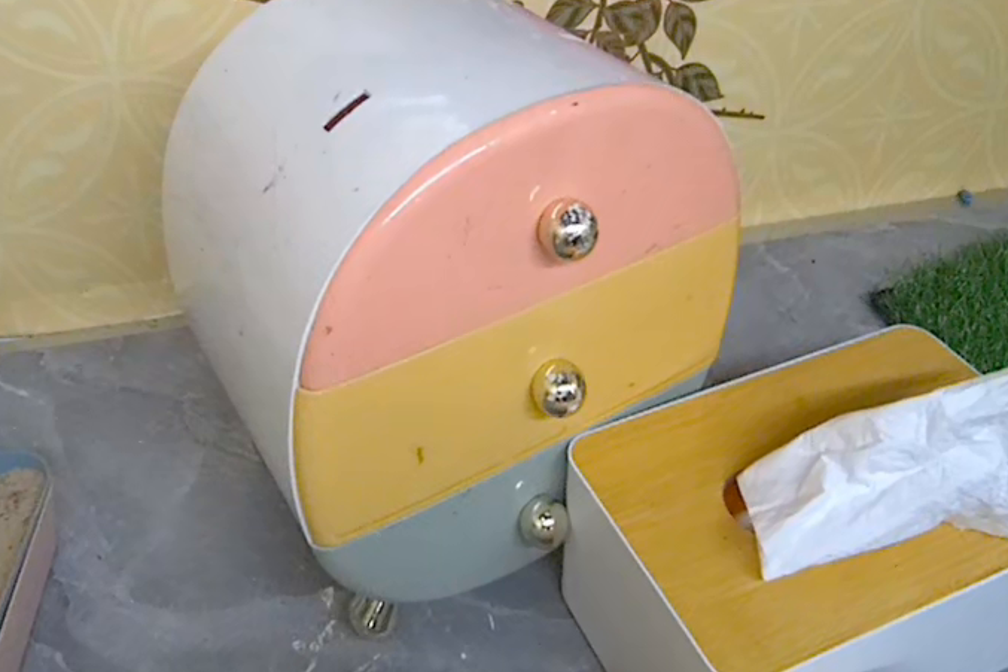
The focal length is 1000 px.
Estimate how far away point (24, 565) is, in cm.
48.1
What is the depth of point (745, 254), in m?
0.729
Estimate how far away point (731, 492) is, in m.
0.430
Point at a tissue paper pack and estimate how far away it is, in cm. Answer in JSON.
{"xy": [996, 449], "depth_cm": 37.7}
